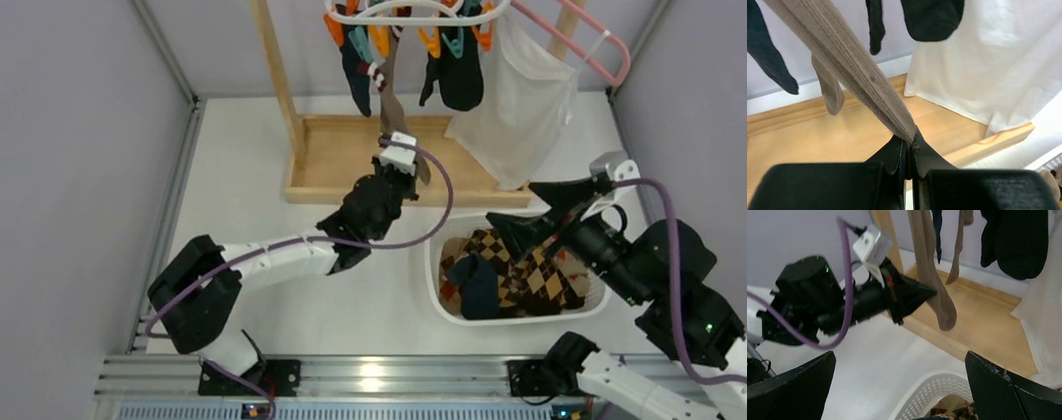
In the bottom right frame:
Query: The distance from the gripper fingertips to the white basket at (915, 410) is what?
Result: I estimate 35.2 cm.
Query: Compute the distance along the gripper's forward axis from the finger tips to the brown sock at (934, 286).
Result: 22.1 cm in the pointing direction.
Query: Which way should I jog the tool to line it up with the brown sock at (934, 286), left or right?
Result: From what I can see, right.
